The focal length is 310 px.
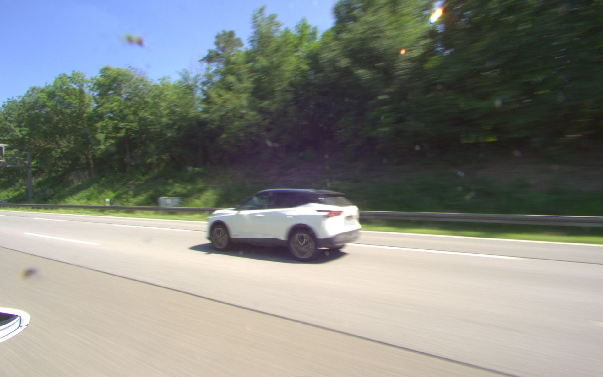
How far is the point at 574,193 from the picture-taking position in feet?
43.7

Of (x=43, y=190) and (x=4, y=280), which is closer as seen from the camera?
(x=4, y=280)

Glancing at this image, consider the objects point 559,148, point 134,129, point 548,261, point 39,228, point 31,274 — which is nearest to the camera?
point 31,274

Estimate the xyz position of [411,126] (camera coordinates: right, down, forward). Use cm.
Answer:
(662, -394, 1868)

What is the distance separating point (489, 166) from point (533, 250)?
1038 centimetres

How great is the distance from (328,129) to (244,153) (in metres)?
9.97

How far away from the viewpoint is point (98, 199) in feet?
112

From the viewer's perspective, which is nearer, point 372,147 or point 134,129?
point 372,147

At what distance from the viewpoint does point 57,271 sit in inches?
243

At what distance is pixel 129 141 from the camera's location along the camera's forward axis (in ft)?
135

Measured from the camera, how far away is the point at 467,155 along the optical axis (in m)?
17.7

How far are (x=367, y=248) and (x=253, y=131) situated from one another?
78.1ft

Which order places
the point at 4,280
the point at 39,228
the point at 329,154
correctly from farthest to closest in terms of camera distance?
1. the point at 329,154
2. the point at 39,228
3. the point at 4,280

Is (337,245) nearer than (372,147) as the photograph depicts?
Yes

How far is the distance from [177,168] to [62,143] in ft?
77.5

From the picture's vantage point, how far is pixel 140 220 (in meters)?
18.4

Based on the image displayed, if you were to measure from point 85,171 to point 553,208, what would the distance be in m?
56.2

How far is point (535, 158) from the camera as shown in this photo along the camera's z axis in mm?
16579

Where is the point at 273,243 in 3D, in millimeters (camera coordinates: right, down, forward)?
(-684, 1134, 7385)

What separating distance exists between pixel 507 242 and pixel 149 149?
37100 mm

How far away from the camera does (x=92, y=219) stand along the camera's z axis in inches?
765

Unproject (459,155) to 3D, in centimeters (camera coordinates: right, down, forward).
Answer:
(947, -224, 1848)

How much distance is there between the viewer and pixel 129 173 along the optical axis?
4015 cm
